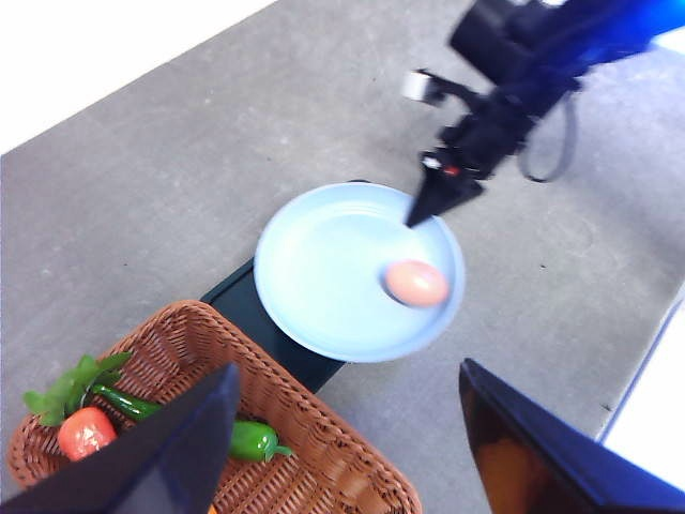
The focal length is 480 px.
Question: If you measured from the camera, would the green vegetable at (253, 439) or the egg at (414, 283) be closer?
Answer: The green vegetable.

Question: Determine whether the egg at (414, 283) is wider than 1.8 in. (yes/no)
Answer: Yes.

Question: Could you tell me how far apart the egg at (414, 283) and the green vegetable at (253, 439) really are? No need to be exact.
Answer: 8 in.

